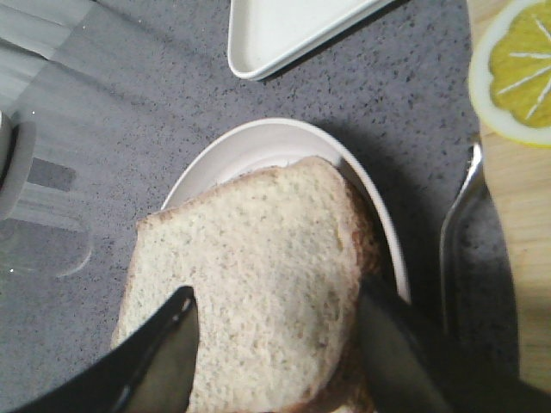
Were the yellow lemon at (510, 70) exchanged with an item placed at the very middle of the picture, in which direction, right or left, would the yellow lemon at (510, 70) be carried?
A: left
B: right
Answer: A
Cropping away the half of the image without the yellow lemon at (510, 70), which half would be kept, left or right?
A: left
B: right
Answer: B
